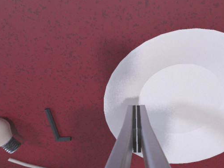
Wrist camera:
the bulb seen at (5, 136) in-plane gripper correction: left 0.141 m, down 0.044 m
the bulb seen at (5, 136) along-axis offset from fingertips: 0.030 m
